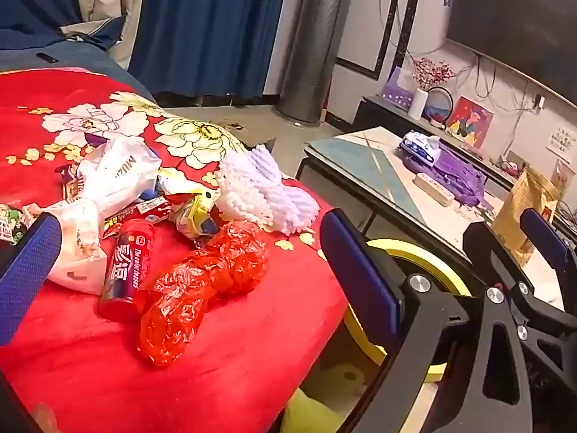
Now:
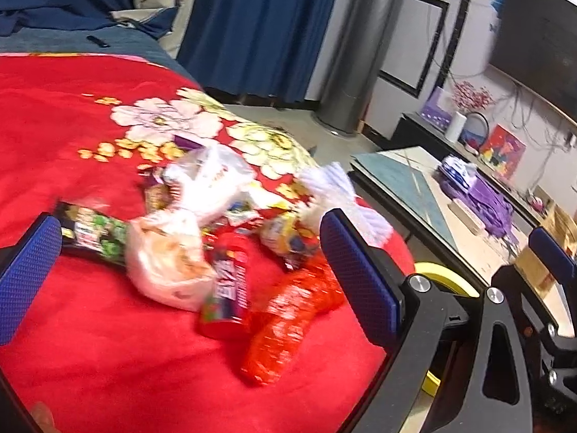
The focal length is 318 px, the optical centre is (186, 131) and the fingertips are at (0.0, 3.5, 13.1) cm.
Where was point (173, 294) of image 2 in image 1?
[68, 275]
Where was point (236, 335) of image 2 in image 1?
[133, 316]
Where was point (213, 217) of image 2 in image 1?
[121, 206]
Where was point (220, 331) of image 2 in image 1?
[117, 312]
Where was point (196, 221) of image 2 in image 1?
[95, 209]
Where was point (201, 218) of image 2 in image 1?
[104, 207]
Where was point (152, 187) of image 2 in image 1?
[68, 183]
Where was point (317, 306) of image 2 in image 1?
[214, 285]
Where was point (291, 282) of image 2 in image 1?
[183, 261]
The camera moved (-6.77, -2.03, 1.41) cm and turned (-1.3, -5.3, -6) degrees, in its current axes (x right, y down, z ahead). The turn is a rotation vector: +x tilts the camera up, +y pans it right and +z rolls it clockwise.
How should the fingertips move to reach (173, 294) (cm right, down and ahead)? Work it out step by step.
Same point in image 1: (68, 275)
Lens distortion: too large to triangulate
Depth ≈ 19.7 cm
Right of the camera ≈ -0.9 cm
Down from the camera ≈ 11.1 cm
From the fingertips = (right, down, depth) - fingertips = (-0.9, 11.1, 19.7) - (0.0, 3.5, 13.1) = (-0.9, 7.6, 6.6) cm
Between the fingers? no
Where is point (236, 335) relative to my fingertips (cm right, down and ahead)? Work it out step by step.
Same point in image 1: (133, 316)
Lens distortion: too large to triangulate
Depth ≈ 19.0 cm
Right of the camera ≈ 3.6 cm
Down from the camera ≈ 14.6 cm
From the fingertips = (right, down, depth) - fingertips = (3.6, 14.6, 19.0) - (0.0, 3.5, 13.1) = (3.6, 11.1, 5.9) cm
Between the fingers? no
